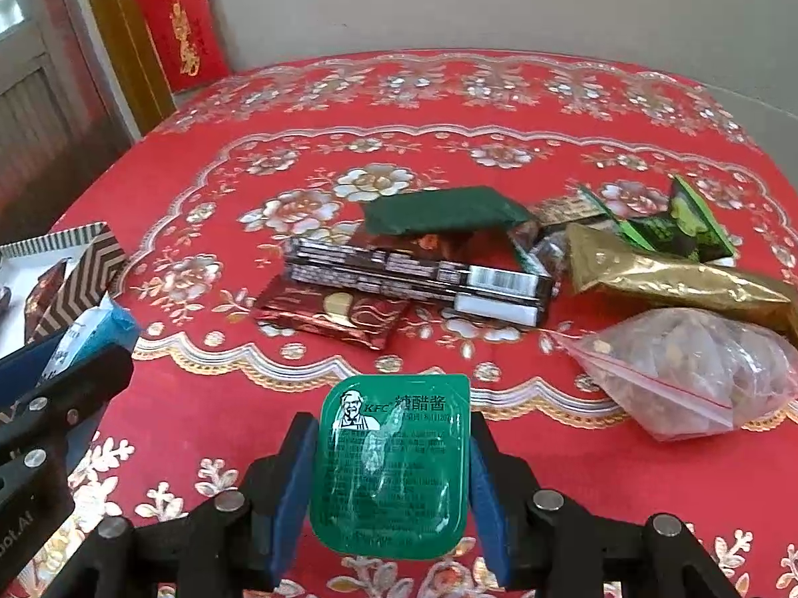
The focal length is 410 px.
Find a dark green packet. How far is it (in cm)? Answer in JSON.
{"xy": [442, 208], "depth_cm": 21.9}
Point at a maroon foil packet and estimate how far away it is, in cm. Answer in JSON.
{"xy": [336, 315], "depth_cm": 20.6}
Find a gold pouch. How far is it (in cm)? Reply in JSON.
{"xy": [679, 279], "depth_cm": 16.9}
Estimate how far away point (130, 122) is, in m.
0.639
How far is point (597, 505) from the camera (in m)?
0.140
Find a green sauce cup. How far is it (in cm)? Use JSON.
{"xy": [392, 465], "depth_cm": 10.4}
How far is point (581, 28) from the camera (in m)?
0.460
